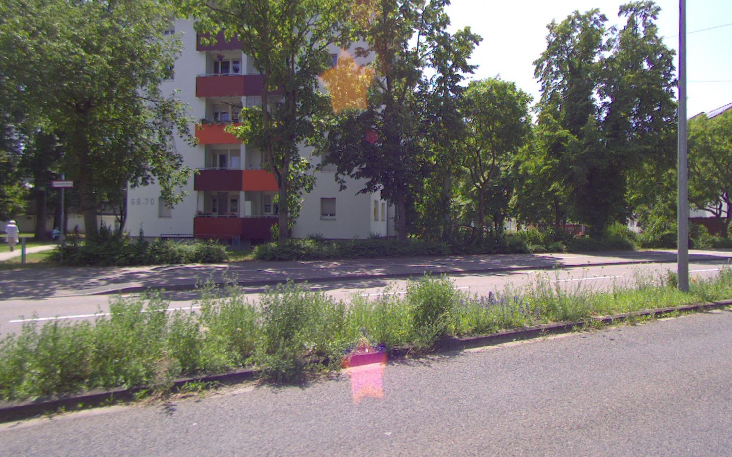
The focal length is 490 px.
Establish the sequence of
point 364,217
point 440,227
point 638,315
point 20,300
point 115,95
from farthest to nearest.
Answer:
point 364,217, point 440,227, point 115,95, point 20,300, point 638,315

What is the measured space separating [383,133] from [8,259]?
1500cm

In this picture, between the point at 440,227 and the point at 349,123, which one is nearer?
the point at 349,123

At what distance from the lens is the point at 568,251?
76.3 ft

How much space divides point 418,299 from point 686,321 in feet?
14.8

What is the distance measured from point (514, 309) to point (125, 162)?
52.7ft

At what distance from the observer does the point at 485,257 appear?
19.5 m

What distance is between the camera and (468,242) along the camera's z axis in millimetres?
22563

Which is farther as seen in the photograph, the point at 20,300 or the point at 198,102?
the point at 198,102

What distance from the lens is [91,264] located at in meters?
15.3

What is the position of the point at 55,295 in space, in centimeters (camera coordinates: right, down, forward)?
(-652, 135, 1044)

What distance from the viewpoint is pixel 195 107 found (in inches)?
1146

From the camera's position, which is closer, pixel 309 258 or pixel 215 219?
pixel 309 258

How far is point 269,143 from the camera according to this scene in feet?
63.9

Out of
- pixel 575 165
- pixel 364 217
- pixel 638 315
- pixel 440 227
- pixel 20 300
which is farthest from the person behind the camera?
pixel 364 217

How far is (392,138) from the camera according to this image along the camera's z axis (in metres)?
21.6

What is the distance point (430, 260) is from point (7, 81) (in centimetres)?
1378

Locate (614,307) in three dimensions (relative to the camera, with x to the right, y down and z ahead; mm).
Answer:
(3827, 1163, 7466)

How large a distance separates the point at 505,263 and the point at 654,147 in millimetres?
14902

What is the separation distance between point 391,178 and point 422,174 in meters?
1.85

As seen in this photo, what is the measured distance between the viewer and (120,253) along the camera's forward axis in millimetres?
15834

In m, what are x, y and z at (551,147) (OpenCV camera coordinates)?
(10.82, -4.52, 28.10)

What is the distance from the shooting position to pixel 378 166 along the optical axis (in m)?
20.6
